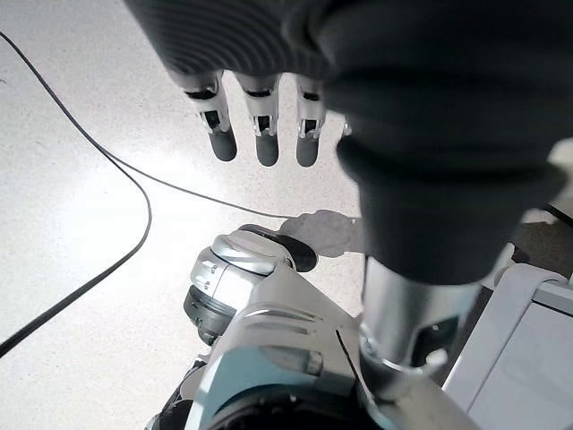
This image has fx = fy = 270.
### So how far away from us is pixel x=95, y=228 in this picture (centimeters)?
60.4cm

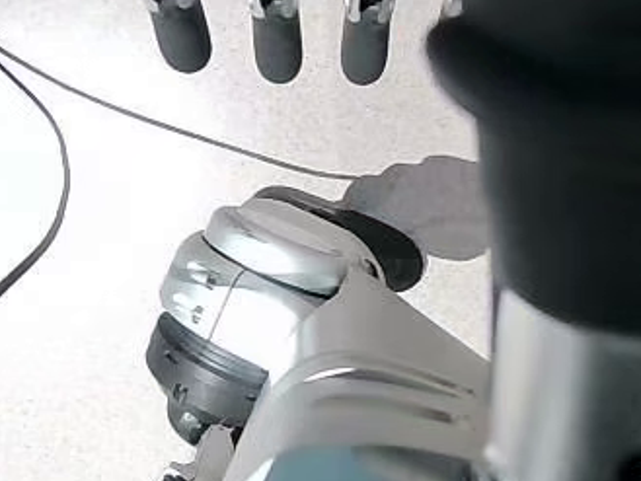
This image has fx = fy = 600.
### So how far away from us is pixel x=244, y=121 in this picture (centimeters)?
60.1cm

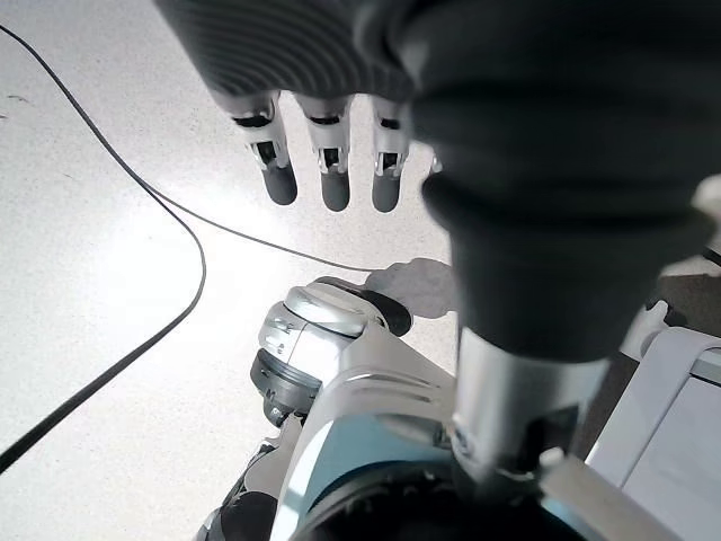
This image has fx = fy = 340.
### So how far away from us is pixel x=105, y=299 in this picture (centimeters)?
61.3cm

